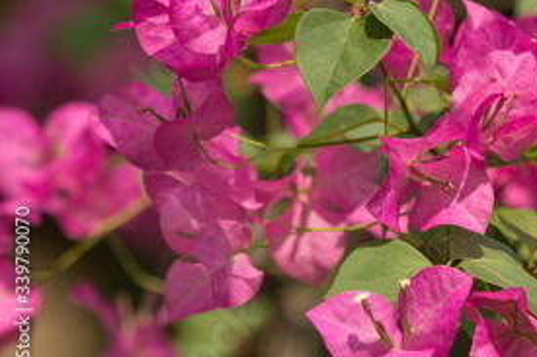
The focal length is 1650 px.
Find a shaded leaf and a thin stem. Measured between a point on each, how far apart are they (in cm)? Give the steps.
Shaded leaf: pixel (336, 49), depth ≈ 49.7 cm
Thin stem: pixel (401, 100), depth ≈ 53.7 cm
Offset in the image plane ≈ 2.3 cm
Depth offset = 53.7 − 49.7 = 4.0 cm
Straight-line distance = √(offset in the image plane² + depth offset²) = √(2.3² + 4.0²) = 4.6 cm
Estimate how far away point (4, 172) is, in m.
0.672
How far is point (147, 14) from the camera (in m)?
0.512
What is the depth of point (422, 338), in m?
0.485
